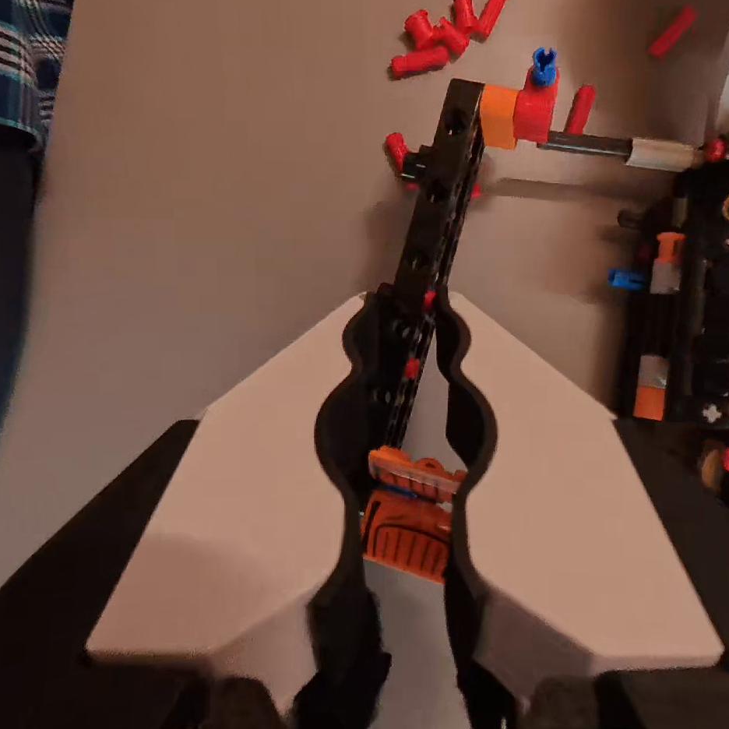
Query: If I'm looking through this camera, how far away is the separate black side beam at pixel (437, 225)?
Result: Approximately 14.0 centimetres.
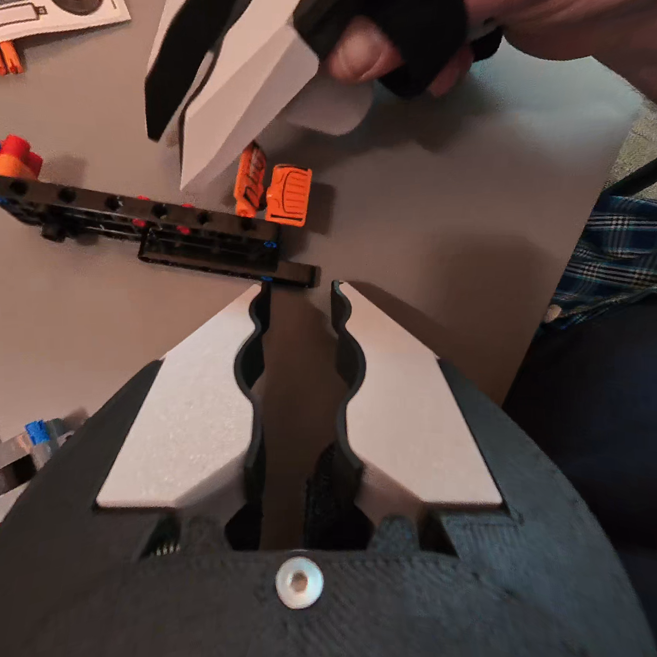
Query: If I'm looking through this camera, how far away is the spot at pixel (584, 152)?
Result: Approximately 19.6 centimetres.
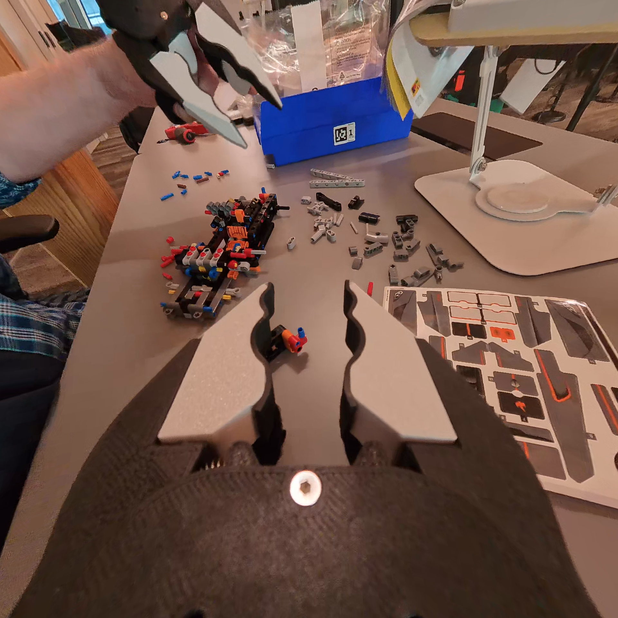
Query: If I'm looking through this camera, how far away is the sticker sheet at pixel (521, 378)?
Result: Approximately 17.9 centimetres.
